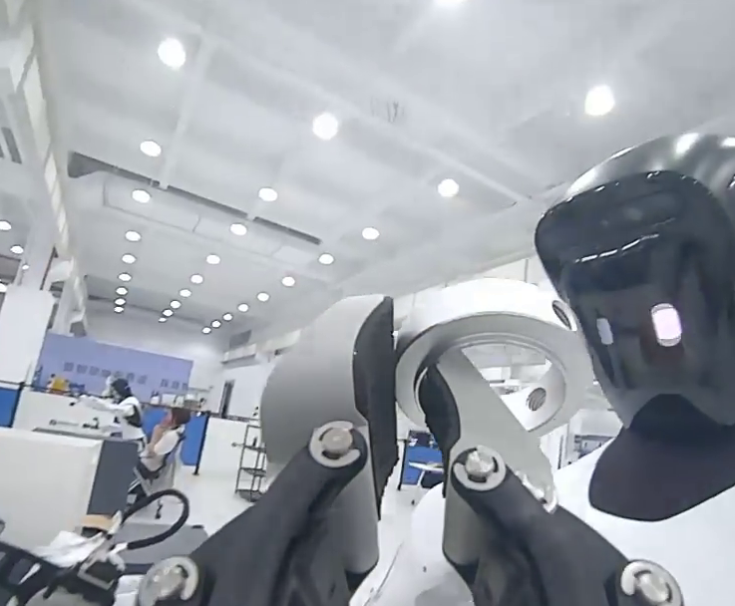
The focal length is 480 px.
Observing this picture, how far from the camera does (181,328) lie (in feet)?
26.80

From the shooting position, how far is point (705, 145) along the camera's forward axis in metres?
0.32

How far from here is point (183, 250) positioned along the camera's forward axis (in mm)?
7831

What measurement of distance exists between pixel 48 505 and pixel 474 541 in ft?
4.19

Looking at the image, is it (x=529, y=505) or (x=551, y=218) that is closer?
(x=529, y=505)

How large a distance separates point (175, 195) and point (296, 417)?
26.178 ft

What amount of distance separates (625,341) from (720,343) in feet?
0.21

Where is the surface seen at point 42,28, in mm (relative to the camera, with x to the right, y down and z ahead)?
(-3335, -2816, 5171)

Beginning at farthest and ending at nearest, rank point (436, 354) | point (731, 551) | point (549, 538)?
point (731, 551), point (436, 354), point (549, 538)

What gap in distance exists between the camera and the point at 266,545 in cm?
7.3

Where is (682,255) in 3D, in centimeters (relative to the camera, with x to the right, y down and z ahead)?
(22.0, -3.4, 31.6)

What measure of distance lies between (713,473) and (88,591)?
1.575 feet

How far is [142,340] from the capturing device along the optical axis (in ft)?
25.64

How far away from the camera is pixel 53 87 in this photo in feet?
19.37

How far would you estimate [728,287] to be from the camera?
0.31 metres

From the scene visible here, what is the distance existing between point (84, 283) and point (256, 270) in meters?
2.74

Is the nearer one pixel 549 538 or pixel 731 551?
pixel 549 538

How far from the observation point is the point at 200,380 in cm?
775.8

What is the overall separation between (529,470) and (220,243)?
8119 millimetres

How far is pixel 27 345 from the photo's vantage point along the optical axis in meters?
6.59

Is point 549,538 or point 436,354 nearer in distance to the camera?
point 549,538

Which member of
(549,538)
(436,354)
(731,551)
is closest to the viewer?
(549,538)

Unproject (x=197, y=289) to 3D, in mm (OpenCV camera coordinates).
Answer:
(-2800, -215, 8169)
